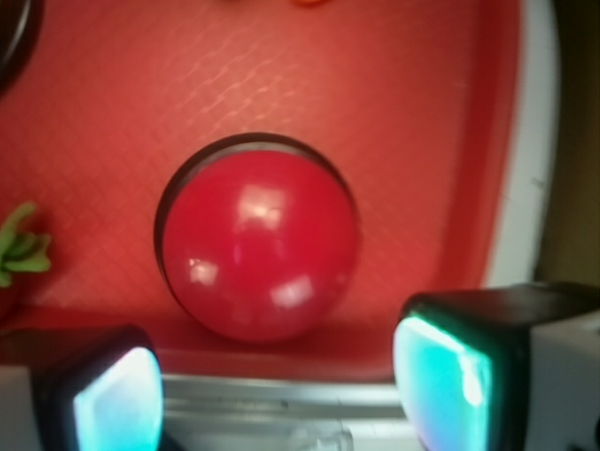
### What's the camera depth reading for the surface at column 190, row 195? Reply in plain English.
Along the camera's viewing axis, the surface at column 190, row 195 is 104 millimeters out.

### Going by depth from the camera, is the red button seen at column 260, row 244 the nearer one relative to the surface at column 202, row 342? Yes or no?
Yes

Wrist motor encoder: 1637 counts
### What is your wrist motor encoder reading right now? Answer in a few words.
1637 counts

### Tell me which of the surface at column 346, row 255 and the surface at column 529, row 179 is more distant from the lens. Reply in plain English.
Comparing the surface at column 346, row 255 with the surface at column 529, row 179, the object at greater depth is the surface at column 529, row 179.

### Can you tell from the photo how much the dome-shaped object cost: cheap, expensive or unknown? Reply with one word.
Unknown

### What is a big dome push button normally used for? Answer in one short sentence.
It is normally pressed to trigger something, such as a light, sound or machine.

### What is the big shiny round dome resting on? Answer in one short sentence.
The dome is resting on a red textured tray.

